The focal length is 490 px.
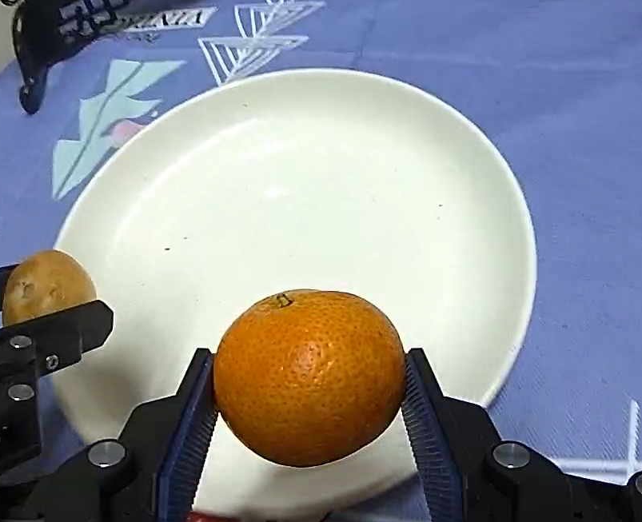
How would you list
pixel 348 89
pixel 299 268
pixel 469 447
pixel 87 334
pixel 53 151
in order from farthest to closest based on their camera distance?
pixel 53 151 > pixel 348 89 > pixel 299 268 > pixel 87 334 > pixel 469 447

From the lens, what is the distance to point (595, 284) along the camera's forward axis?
0.224 metres

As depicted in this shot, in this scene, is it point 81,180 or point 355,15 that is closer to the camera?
point 81,180

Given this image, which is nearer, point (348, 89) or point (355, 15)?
point (348, 89)

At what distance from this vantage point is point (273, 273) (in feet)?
0.845

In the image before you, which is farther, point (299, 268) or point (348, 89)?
point (348, 89)

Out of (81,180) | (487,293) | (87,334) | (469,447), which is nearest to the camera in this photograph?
(469,447)

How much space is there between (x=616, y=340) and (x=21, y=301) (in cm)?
26.0

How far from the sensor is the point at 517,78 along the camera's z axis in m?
0.311

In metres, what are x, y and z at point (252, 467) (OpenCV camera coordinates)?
(-0.030, 0.091, 0.203)

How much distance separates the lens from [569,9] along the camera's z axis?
34.2 cm

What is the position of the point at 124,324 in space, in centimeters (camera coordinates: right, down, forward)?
(-10.8, 3.6, 25.5)

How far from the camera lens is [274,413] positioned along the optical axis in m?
0.098

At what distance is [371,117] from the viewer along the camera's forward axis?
0.287m

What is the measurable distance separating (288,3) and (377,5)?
88 mm

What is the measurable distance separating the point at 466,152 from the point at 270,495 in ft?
0.632

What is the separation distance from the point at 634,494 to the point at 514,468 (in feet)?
0.074

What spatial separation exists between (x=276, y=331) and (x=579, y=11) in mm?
400

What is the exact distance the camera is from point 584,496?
0.229 ft

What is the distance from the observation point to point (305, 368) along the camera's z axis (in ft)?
0.324

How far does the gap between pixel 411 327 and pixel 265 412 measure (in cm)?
14.0

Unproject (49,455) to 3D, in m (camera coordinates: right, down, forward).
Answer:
(-0.149, 0.109, 0.227)

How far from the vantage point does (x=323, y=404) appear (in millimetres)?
98
